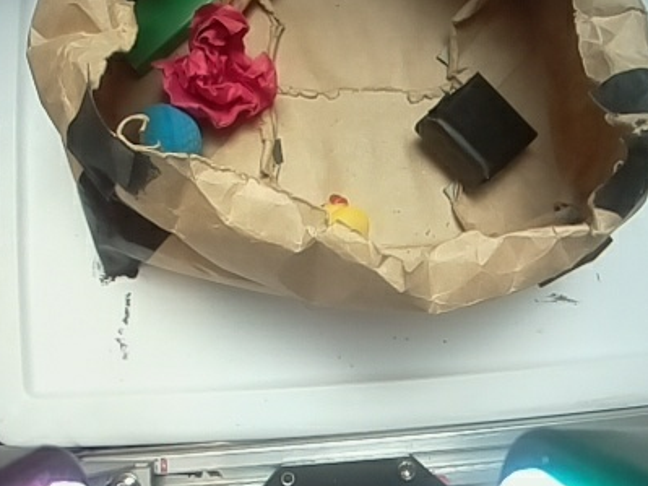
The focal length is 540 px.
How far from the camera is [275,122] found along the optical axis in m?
0.30

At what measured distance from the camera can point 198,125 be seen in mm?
292

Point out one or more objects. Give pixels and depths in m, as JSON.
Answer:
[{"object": "white counter", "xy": [356, 364], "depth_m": 0.279}]

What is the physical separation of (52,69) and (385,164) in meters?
0.18

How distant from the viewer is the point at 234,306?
28.1 cm

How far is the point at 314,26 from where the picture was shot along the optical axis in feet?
1.04

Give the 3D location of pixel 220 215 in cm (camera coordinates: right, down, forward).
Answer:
(-3.5, -0.9, 17.9)

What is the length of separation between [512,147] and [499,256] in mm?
112

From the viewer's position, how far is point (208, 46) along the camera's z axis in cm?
27.1

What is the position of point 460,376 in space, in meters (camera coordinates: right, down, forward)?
(0.072, 0.069, 0.281)

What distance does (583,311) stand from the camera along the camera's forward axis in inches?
11.48

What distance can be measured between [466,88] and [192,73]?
139 mm

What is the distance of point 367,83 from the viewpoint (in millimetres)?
315

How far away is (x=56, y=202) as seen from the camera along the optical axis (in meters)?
0.29

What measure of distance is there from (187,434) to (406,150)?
7.71 inches
